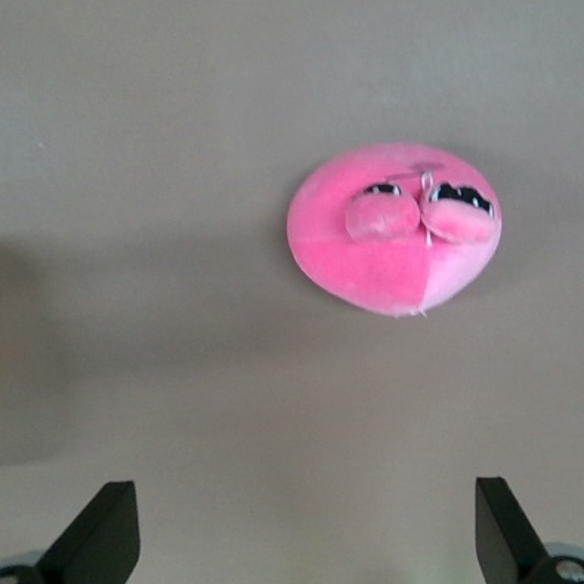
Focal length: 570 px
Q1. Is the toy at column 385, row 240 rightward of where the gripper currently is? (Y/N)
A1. Y

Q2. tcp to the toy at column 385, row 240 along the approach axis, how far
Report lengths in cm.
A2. 25.8 cm

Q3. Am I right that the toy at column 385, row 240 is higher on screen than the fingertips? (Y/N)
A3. Y

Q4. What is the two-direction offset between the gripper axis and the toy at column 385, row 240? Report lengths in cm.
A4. right 4.2 cm, up 5.8 cm

